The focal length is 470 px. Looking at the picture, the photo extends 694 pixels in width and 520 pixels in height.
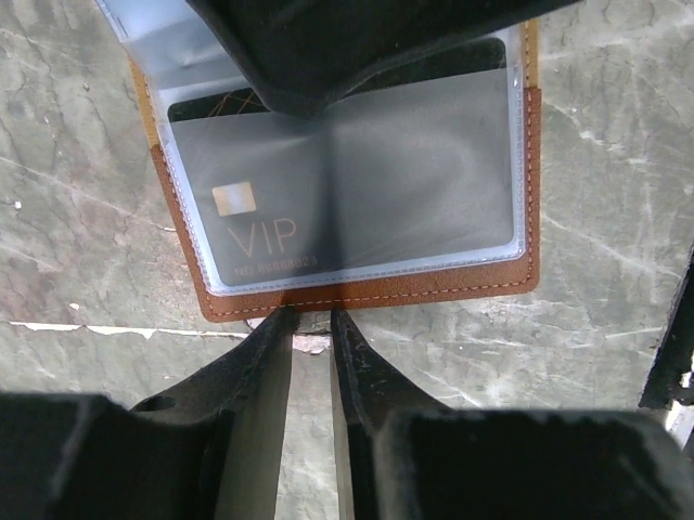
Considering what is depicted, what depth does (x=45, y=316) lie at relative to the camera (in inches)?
6.08

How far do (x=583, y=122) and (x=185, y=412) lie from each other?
0.122 meters

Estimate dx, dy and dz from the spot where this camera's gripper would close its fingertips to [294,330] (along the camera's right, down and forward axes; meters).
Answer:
(-0.005, 0.004, 0.001)

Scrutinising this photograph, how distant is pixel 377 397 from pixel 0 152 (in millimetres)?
132

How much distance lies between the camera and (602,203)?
136 mm

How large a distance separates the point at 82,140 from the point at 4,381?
0.100 m

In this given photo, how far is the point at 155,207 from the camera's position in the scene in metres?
0.139

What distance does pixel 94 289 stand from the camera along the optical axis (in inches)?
5.91

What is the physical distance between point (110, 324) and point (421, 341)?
105 millimetres

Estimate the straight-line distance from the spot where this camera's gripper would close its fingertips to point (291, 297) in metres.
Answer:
0.010

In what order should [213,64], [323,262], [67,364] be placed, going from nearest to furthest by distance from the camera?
[213,64]
[323,262]
[67,364]

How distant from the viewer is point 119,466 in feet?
0.121

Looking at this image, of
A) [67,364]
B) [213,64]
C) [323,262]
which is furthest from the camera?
[67,364]

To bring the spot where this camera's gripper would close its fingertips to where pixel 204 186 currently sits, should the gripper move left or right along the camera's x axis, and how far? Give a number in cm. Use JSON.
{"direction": "left", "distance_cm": 2.8}

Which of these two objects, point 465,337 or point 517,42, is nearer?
point 517,42

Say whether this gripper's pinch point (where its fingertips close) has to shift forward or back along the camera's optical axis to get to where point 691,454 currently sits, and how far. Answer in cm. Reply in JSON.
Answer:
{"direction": "forward", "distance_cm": 2.3}

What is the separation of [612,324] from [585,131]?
6.4cm

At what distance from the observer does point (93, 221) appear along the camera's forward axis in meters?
0.141

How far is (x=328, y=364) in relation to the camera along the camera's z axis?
0.160 metres

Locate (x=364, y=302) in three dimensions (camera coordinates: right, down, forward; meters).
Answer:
(0.005, 0.013, 0.146)

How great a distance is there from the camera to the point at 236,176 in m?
0.126

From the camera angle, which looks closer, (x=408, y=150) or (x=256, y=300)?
(x=408, y=150)

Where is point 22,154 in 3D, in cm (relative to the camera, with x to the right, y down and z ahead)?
(-9.5, -3.1, 13.3)

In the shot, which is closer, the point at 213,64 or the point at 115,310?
the point at 213,64

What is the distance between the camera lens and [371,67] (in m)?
0.093

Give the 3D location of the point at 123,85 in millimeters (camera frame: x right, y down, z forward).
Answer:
(-61, -48, 125)

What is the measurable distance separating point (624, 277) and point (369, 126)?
0.304 feet
